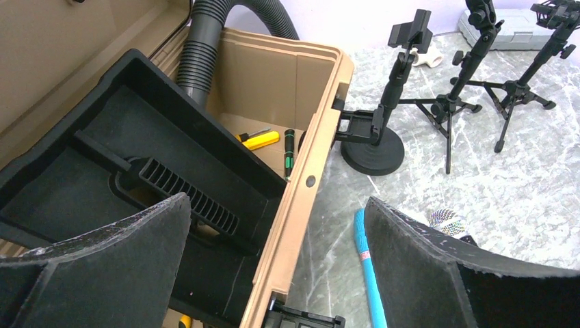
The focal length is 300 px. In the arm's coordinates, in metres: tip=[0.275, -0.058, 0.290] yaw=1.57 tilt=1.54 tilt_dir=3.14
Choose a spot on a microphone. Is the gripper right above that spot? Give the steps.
Microphone: at (446, 221)
Spot straight below the gripper: (280, 270)
Error right in the picture ≈ 0.218 m
Error up in the picture ≈ 0.106 m
Picture right, in the arm's axes = (cos(yaw), sin(yaw)) = (cos(1.57), sin(1.57)) = (0.001, 1.000)
Picture up, in the arm's axes = (-sin(yaw), cos(yaw)) = (-1.000, 0.001)
Move = error right · picture right + error up · picture up = 0.218 · (0.001, 1.000) + 0.106 · (-1.000, 0.001) = (-0.106, 0.218) m
Goal = tip + move = (0.275, -0.058) + (-0.106, 0.218) = (0.169, 0.160) m
Length of the move = √((-0.106)² + 0.218²) = 0.242 m
Lined up (within 0.02 m)? 0.242 ≥ 0.02, so no
